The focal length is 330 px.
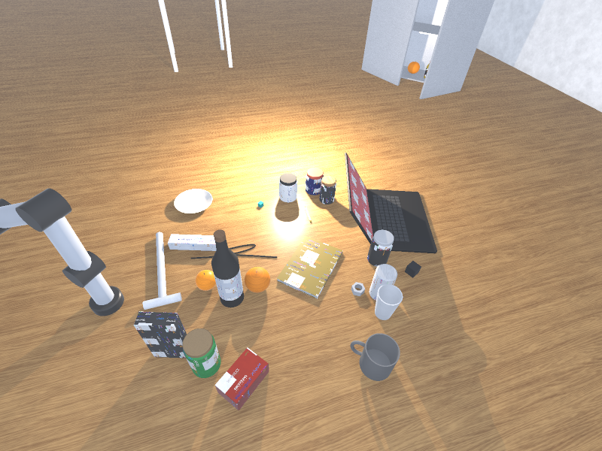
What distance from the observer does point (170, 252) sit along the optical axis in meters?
1.204

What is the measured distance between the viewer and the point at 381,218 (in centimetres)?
134.9

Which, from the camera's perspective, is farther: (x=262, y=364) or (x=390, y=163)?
(x=390, y=163)

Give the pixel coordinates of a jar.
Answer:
[314, 180]

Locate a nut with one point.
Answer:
[359,286]

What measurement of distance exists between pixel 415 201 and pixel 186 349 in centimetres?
106.3

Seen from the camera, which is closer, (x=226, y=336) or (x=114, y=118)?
(x=226, y=336)

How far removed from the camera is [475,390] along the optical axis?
90.6cm

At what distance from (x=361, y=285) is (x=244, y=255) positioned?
422mm

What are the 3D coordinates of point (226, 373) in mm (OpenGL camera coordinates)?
(-192, -381, -859)

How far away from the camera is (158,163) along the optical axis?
1577mm

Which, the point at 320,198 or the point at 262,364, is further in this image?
the point at 320,198

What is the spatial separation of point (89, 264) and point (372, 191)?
1.080 meters

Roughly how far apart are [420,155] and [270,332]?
120.3 centimetres

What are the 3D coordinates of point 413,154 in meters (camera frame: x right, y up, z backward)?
(0.575, 0.363, -1.709)

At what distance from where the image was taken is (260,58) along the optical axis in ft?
8.452

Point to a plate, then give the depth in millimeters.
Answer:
(193, 201), 1395 millimeters

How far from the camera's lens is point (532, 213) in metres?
1.424

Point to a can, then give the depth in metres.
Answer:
(382, 278), 1.008 metres

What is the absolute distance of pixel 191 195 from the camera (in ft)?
4.628

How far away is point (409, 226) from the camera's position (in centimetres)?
132.3
